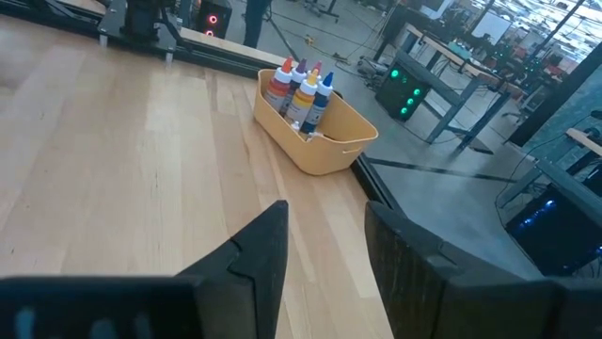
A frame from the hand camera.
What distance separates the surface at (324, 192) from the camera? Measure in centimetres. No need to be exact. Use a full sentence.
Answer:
The z-distance from the camera to the surface at (324, 192) is 46 cm.
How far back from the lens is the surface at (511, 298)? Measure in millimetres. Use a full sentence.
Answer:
In this image, the depth of the surface at (511, 298) is roughly 44 mm.
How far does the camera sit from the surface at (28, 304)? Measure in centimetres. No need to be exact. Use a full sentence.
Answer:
The z-distance from the camera to the surface at (28, 304) is 3 cm.
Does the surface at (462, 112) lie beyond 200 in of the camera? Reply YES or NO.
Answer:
NO
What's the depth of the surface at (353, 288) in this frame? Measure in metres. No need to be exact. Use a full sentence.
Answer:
The camera sees the surface at (353, 288) at a depth of 0.35 m.
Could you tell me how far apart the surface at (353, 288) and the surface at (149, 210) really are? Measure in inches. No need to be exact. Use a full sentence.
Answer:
distance from the surface at (353, 288) to the surface at (149, 210) is roughly 9 in
